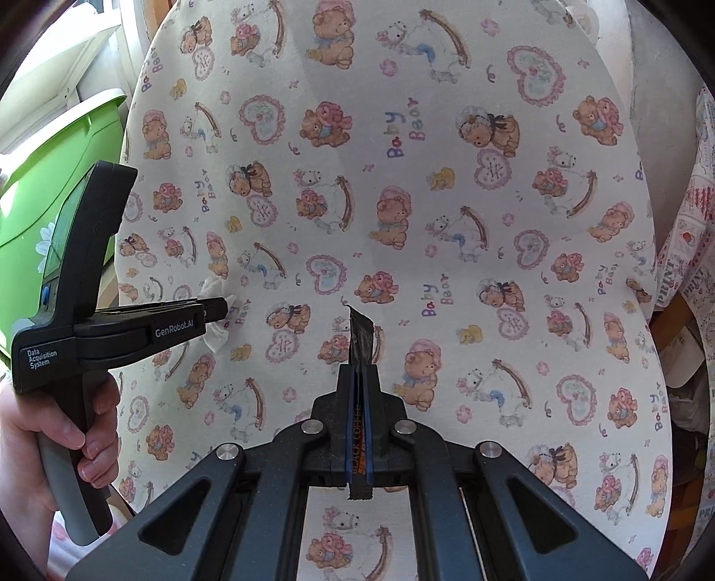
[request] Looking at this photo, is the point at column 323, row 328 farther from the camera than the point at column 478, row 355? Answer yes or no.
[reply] yes
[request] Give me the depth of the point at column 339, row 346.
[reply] 0.187 m
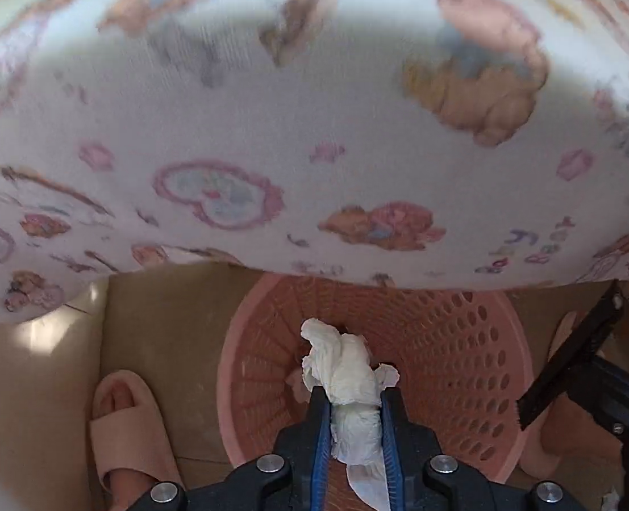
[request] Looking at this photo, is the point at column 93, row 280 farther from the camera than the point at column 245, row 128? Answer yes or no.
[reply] yes
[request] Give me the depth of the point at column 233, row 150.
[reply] 0.068 m
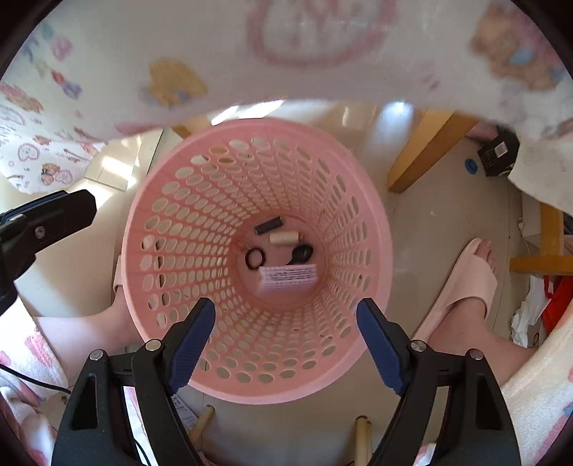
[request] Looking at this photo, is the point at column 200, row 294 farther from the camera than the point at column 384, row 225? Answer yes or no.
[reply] yes
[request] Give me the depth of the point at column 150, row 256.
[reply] 0.206 m
